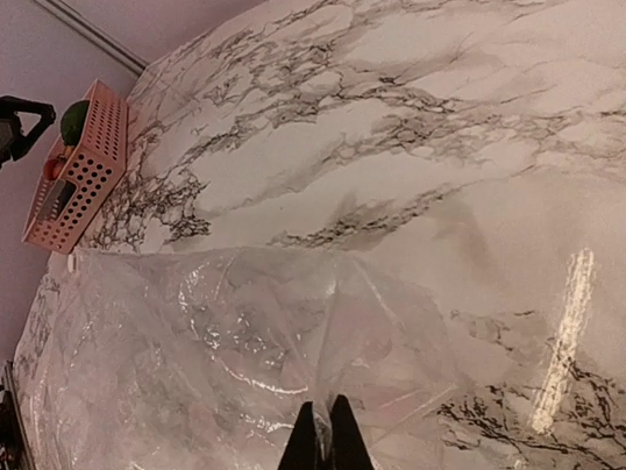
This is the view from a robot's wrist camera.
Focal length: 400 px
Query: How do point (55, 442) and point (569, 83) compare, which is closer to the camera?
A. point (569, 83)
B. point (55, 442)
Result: A. point (569, 83)
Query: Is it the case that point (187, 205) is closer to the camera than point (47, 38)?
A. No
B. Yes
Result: B. Yes
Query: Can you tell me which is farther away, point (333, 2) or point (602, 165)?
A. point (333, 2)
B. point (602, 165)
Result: A. point (333, 2)
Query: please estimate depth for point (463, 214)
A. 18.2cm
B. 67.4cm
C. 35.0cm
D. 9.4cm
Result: A. 18.2cm
